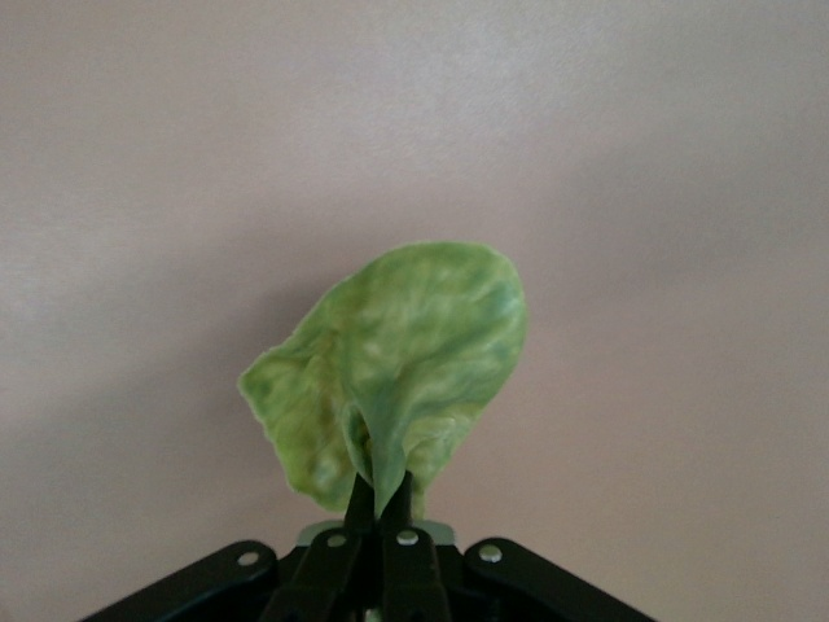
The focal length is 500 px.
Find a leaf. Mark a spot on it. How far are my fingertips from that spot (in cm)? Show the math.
Where the fingertips would meet: at (384, 495), depth ≈ 16.4 cm
Leaf: at (381, 381), depth ≈ 14.9 cm
Ahead = object depth - fingertip depth = 14.9 - 16.4 = -1.5 cm
Right of the fingertips ≈ 0.0 cm
Down from the fingertips ≈ -3.9 cm
Total distance = √(ahead² + right² + down²) = √((-1.5)² + 0.0² + (-3.9)²) = 4.2 cm
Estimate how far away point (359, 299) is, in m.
0.147
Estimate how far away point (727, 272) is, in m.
0.318
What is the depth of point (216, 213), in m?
0.282
